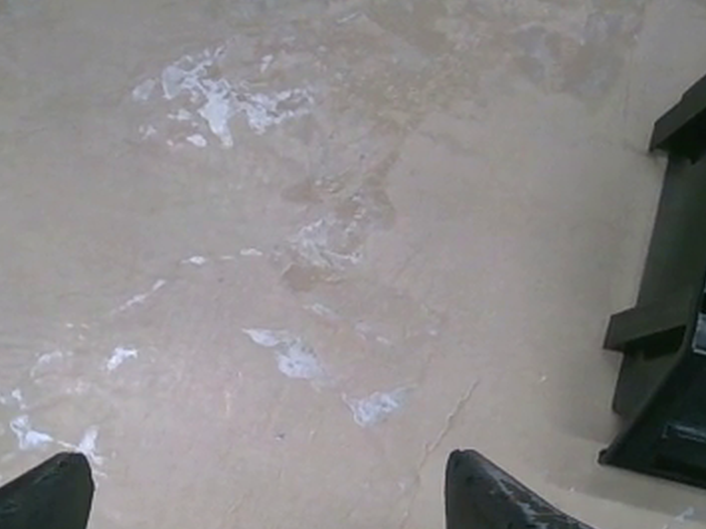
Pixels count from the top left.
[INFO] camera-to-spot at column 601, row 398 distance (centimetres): 32.7
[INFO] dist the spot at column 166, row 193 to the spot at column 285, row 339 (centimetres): 8.1
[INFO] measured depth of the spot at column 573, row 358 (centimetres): 32.9
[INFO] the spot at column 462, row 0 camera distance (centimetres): 36.1
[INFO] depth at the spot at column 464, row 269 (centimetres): 33.4
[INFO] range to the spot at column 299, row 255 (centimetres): 32.9
